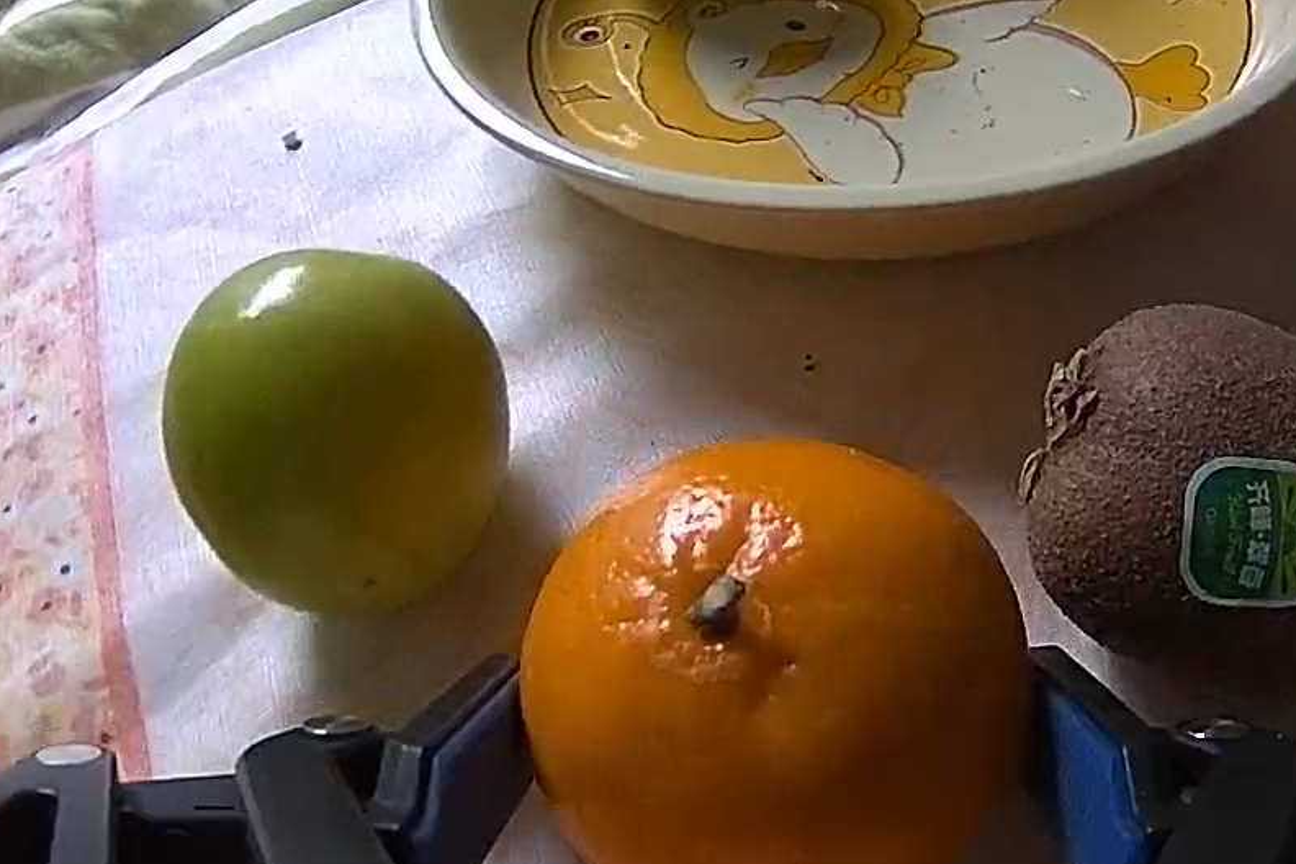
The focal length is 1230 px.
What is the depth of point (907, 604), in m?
0.12
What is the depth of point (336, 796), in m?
0.09
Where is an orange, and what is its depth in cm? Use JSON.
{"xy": [773, 681], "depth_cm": 11.7}
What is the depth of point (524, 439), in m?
0.21
